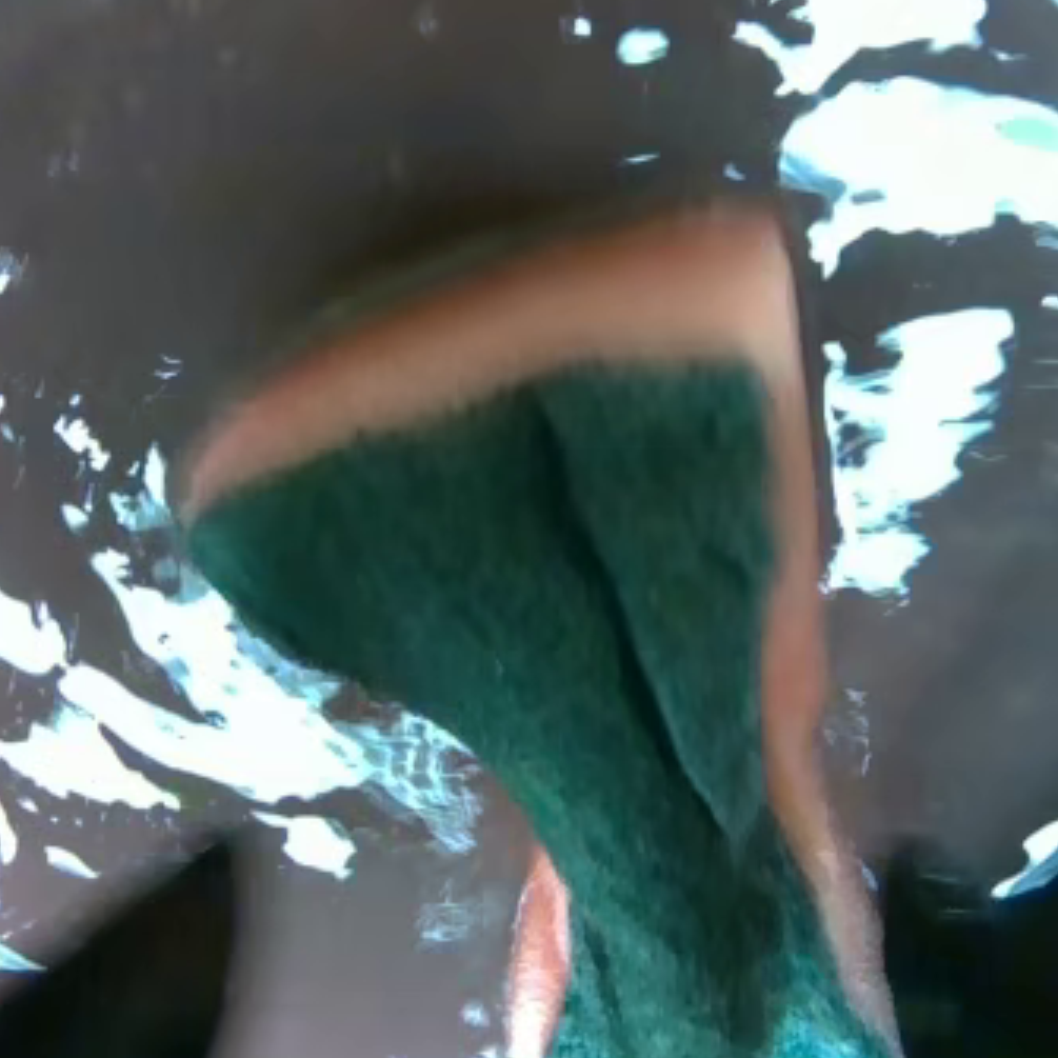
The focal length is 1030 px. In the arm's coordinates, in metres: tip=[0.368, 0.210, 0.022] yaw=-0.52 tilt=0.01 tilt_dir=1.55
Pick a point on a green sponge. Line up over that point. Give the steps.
Green sponge: pixel (560, 671)
Spot straight below the gripper: (549, 877)
Offset right in the picture ~ 0.001 m
Offset up in the picture ~ 0.022 m
Picture right, in the arm's axes = (cos(yaw), sin(yaw)) = (cos(-0.52), sin(-0.52)) = (0.868, -0.497)
Picture up, in the arm's axes = (-sin(yaw), cos(yaw)) = (0.497, 0.868)
Move = offset right * picture right + offset up * picture up = 0.001 * (0.868, -0.497) + 0.022 * (0.497, 0.868) = (0.012, 0.019) m
New position = tip + move = (0.368, 0.210) + (0.012, 0.019) = (0.380, 0.229) m
Distance to move = sqrt(0.012**2 + 0.019**2) = 0.022 m
Lined up already (within 0.02 m)? 0.022 >= 0.02, so no
